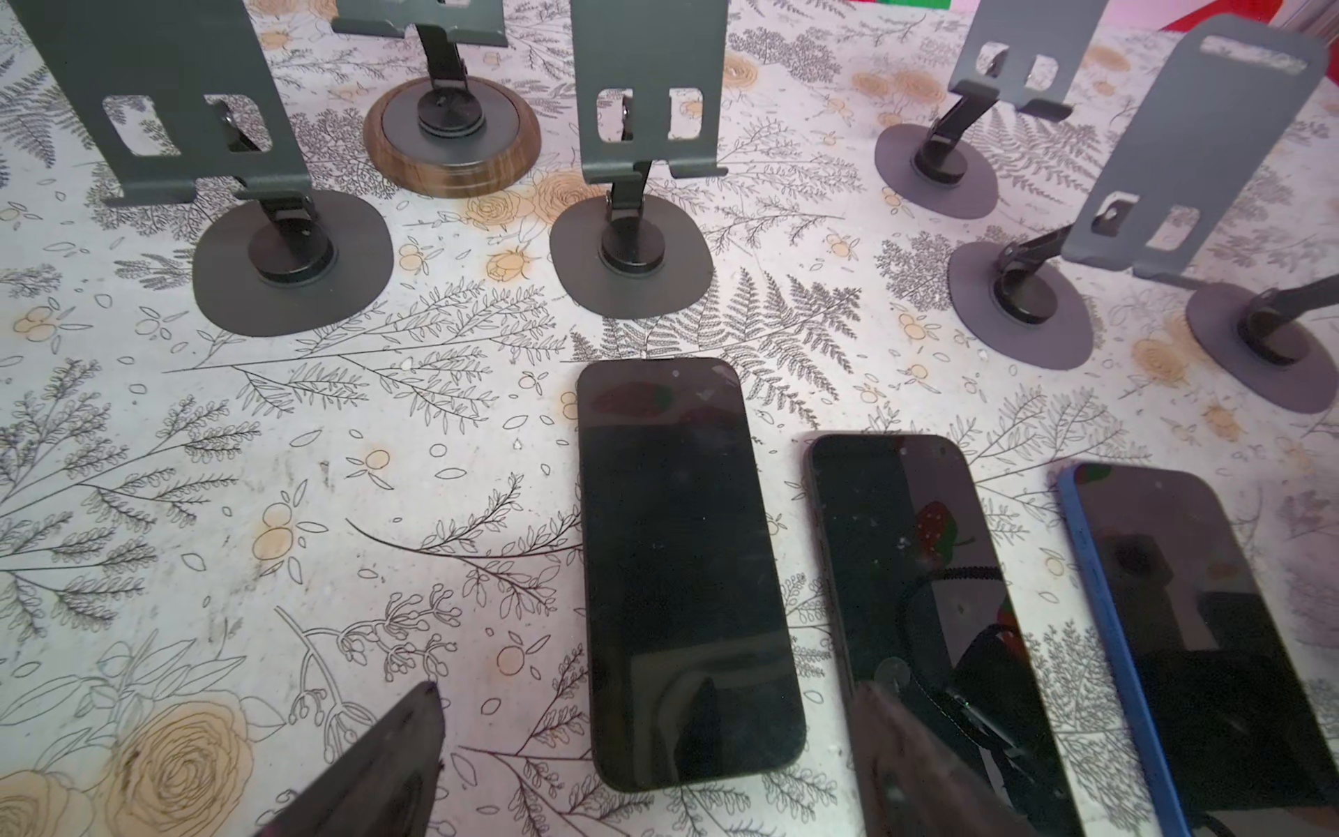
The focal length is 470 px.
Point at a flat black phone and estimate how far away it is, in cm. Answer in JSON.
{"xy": [681, 566], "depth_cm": 17.3}
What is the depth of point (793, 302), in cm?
24.6
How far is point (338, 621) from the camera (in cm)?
16.1
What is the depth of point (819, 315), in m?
0.244
